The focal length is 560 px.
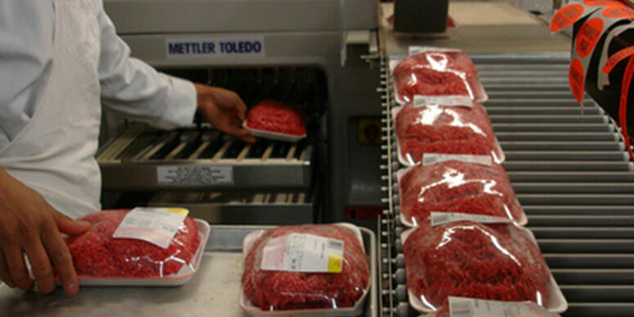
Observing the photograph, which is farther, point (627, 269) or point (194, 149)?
point (194, 149)

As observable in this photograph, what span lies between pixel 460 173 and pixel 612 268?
33cm

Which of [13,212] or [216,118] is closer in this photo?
[13,212]

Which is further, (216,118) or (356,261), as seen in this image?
(216,118)

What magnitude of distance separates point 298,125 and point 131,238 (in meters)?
1.07

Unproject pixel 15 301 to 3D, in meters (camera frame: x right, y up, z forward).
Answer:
(-0.56, -0.27, 1.05)

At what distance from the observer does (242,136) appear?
6.88ft

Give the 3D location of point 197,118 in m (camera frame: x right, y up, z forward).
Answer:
(-0.49, 0.16, 2.30)

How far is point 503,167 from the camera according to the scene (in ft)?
4.21

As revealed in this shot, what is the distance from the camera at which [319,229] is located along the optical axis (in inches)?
45.8

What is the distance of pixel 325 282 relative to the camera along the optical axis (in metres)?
1.00

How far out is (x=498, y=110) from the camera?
1501 millimetres

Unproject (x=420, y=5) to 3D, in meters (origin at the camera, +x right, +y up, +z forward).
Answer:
(0.33, 0.49, 1.80)

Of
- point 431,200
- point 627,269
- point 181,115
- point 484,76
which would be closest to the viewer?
point 627,269

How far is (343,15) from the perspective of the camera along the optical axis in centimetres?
193

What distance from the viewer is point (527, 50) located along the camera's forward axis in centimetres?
173

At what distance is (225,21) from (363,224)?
960 mm

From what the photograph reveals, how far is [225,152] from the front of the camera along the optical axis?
6.75ft

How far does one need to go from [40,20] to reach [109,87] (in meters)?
0.50

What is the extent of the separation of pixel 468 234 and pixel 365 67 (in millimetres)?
1160

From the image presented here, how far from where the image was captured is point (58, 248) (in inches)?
40.2

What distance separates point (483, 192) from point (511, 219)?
8 centimetres

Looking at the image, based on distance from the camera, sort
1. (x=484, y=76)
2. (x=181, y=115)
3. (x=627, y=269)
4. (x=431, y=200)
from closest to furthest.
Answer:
(x=627, y=269)
(x=431, y=200)
(x=484, y=76)
(x=181, y=115)
